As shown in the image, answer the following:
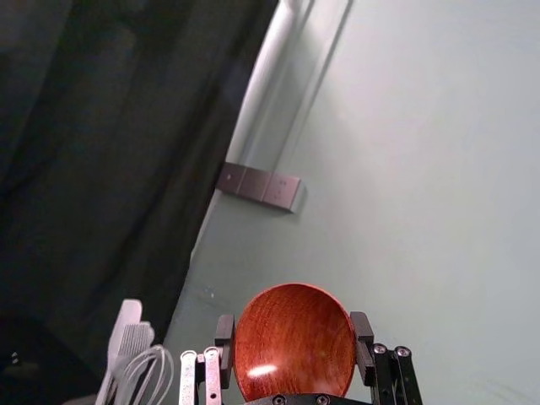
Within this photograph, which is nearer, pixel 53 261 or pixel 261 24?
pixel 53 261

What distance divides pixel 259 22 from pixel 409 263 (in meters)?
0.857

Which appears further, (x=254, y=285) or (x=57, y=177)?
(x=254, y=285)

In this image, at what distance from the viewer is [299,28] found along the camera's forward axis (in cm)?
105.5

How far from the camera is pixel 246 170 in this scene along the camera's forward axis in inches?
37.31

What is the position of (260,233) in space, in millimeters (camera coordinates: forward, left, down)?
(918, 25, 83)

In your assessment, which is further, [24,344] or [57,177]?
[57,177]

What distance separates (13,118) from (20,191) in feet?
0.513

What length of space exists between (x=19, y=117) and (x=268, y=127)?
2.003 ft

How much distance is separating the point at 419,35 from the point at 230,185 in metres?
0.638

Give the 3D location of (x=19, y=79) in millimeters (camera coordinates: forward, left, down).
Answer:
(663, 503, -249)

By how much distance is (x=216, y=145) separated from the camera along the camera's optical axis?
1.004 metres

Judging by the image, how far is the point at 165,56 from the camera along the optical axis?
0.877 m

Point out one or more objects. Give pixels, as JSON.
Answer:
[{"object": "bowl", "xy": [294, 341]}]

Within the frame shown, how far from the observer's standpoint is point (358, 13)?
0.963 meters

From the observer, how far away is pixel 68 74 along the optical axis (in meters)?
0.731

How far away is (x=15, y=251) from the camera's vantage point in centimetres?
73.6

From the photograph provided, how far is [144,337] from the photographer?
0.335m
